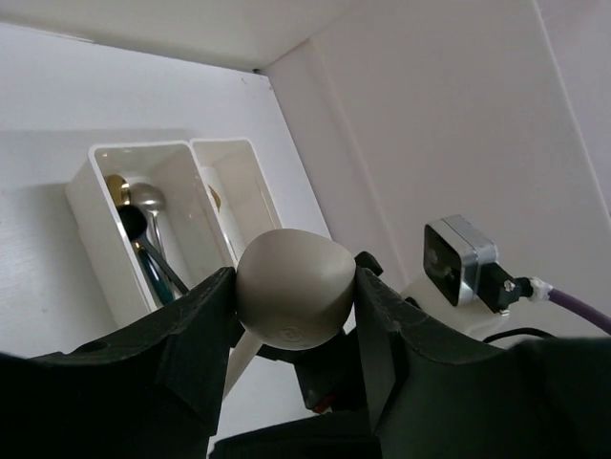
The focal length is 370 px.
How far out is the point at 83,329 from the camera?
1.364 ft

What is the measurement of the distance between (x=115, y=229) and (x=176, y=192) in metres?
0.145

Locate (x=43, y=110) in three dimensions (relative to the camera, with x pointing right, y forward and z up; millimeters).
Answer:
(-321, 448, 151)

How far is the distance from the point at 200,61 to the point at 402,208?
0.528 metres

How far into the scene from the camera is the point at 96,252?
42.8 centimetres

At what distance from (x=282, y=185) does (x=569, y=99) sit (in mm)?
570

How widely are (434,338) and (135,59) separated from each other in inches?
26.21

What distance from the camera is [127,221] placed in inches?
17.97

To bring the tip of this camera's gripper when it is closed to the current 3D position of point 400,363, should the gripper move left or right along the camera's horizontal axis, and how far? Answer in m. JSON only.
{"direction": "right", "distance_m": 0.023}

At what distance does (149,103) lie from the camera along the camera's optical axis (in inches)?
23.13

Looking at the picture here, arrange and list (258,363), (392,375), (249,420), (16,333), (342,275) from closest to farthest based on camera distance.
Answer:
(392,375)
(342,275)
(16,333)
(249,420)
(258,363)

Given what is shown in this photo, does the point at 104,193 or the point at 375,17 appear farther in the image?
the point at 375,17

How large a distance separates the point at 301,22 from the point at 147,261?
56.4 cm

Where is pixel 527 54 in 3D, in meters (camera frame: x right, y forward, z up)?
(0.396, 0.667, 0.326)

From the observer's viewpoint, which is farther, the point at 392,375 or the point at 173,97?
the point at 173,97

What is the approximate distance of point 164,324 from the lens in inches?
3.49

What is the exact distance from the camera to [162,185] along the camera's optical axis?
0.533 m

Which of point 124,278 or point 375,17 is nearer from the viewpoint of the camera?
point 124,278

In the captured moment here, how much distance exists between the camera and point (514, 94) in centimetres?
69.1

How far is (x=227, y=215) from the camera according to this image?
0.653 metres

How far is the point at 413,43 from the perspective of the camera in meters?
0.748

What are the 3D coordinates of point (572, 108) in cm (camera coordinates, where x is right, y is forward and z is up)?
(48.6, 67.9, 23.2)

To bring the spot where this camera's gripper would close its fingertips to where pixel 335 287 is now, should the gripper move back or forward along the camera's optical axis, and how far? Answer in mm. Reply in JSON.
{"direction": "back", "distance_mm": 24}

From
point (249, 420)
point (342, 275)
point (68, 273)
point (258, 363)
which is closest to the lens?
point (342, 275)

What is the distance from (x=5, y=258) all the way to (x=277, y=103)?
0.683 metres

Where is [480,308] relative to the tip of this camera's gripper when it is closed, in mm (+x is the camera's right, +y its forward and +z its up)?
(114, 83, -30)

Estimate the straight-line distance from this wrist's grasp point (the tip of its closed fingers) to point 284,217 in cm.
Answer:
65.4
